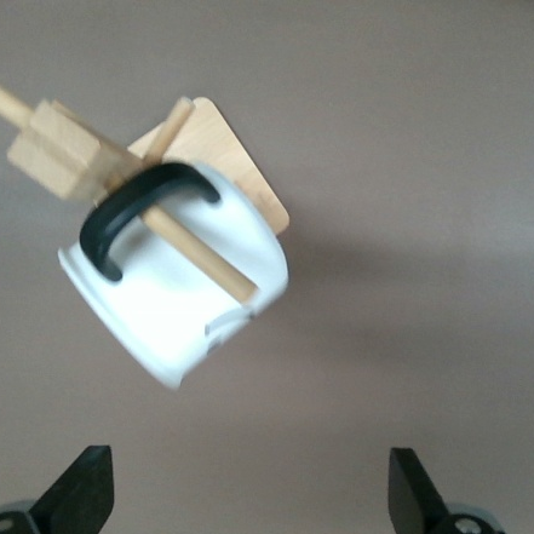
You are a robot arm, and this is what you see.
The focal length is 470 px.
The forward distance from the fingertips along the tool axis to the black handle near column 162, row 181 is 31 millimeters.
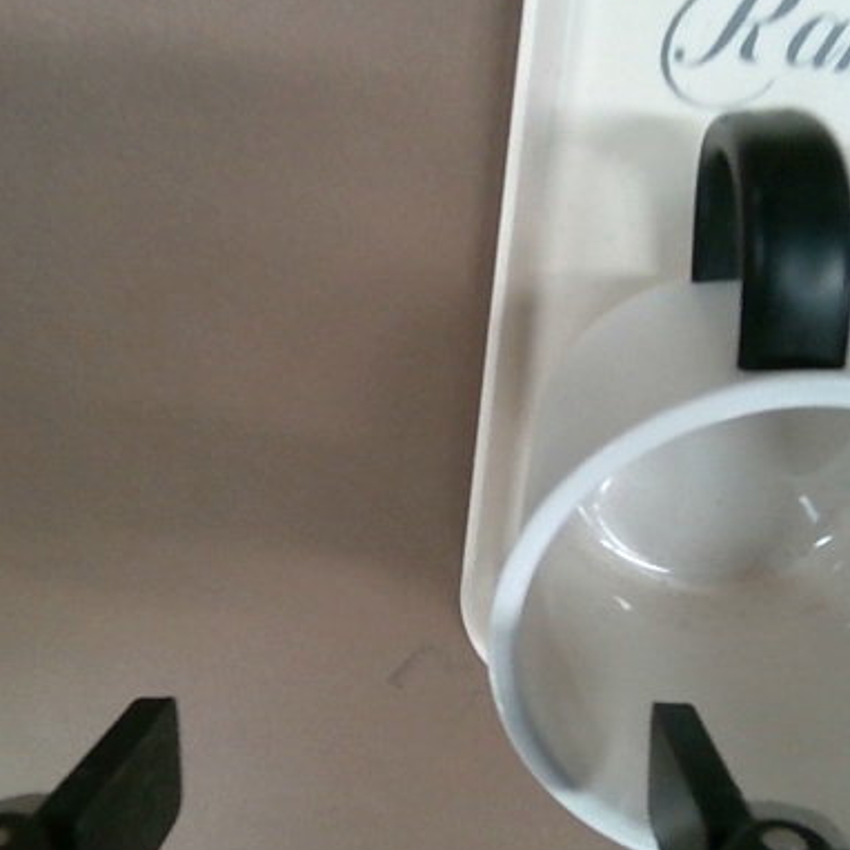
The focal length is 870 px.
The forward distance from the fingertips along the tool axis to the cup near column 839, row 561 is 51 millimeters.
